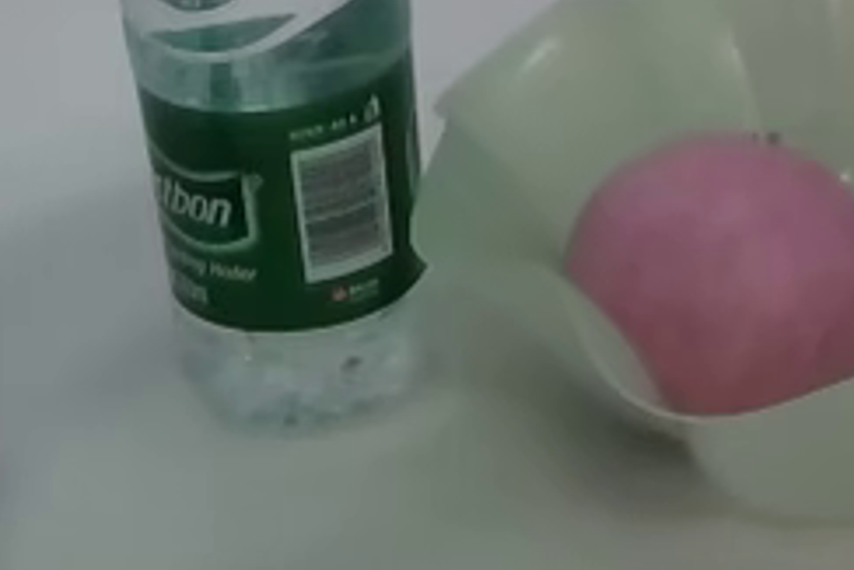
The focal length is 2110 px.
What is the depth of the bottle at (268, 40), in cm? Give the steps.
Physical span ≈ 5.8 cm
Opposite edges: (129, 53), (411, 27)
Span in pixels = sqrt((411 - 129)^2 + (53 - 27)^2) = 283 px
Distance from the camera = focal length * physical span / span in pixels = 2110 * 5.8 / 283 = 43.2 cm
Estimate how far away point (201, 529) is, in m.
0.453
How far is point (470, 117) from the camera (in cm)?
47.6
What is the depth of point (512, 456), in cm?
45.9
